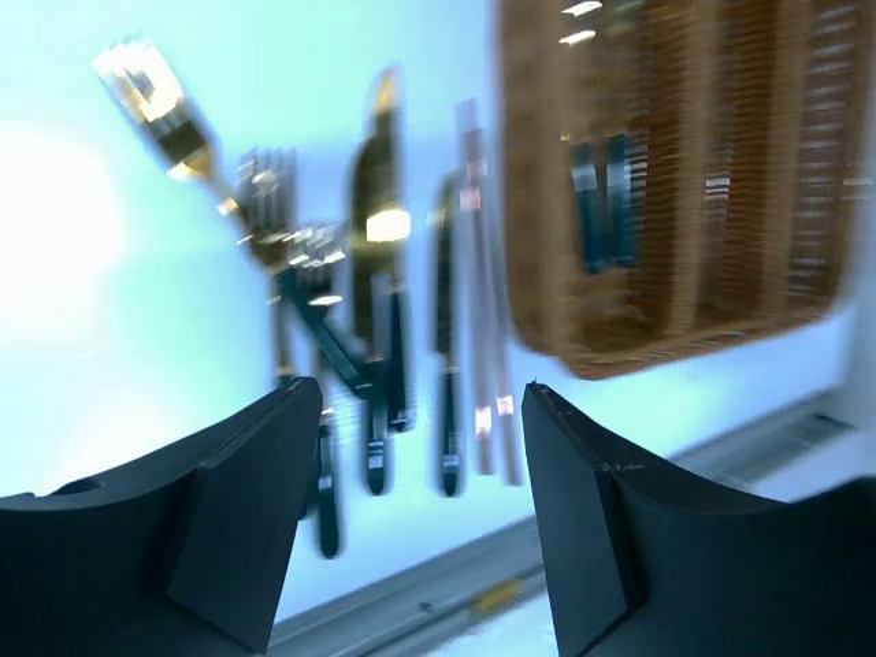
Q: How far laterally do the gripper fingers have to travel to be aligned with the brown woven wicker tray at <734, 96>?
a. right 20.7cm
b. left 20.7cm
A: a. right 20.7cm
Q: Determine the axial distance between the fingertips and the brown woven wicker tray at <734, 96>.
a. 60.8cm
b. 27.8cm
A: b. 27.8cm
